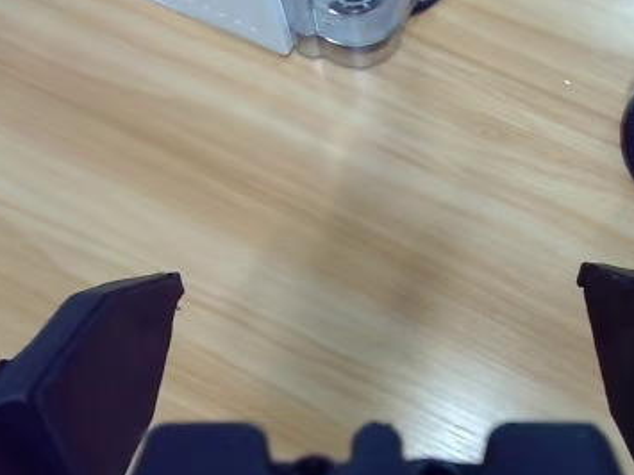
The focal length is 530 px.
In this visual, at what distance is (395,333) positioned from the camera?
0.34 metres

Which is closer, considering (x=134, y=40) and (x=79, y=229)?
(x=79, y=229)

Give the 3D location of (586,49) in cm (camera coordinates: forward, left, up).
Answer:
(36.7, -18.6, 13.0)

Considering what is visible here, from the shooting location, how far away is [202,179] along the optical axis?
0.38 metres

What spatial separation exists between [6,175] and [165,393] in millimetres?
190

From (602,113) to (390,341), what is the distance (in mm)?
212

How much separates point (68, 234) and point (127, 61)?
0.13 m

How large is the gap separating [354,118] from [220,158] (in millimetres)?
96

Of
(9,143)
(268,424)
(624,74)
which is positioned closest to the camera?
(268,424)

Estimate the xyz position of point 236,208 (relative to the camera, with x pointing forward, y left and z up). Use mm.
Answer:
(372, 54, 19)

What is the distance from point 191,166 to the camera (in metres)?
0.38

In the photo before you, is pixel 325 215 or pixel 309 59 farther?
pixel 309 59

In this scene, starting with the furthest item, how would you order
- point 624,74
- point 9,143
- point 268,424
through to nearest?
point 9,143 > point 624,74 > point 268,424

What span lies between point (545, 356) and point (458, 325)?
0.06m

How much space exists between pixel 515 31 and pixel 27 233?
1.190 feet

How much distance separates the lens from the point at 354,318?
1.123 feet

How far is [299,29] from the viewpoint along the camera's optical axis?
367 millimetres

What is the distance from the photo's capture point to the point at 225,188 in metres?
0.38

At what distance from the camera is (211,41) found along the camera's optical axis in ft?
1.33

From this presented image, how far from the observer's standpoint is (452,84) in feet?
1.23

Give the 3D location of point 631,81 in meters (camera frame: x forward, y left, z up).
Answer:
(0.357, -0.215, 0.108)

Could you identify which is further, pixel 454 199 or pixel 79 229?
pixel 79 229

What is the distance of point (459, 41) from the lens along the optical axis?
0.38 metres
